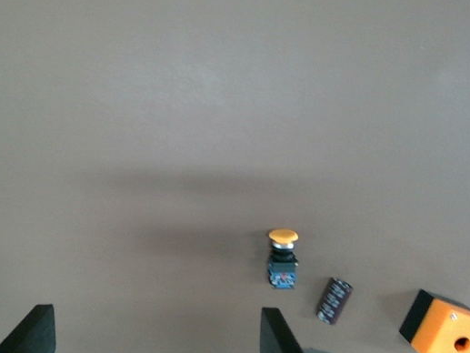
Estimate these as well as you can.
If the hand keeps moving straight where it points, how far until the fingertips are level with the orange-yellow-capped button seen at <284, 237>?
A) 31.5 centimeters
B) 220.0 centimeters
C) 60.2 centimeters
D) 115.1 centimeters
A
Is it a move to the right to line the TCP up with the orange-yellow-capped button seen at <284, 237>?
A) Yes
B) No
A
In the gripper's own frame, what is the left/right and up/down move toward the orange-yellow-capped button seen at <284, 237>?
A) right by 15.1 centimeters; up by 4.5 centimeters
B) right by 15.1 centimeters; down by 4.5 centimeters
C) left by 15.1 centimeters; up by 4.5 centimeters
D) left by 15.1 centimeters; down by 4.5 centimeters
B
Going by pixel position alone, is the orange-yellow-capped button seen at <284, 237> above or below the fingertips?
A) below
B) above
B
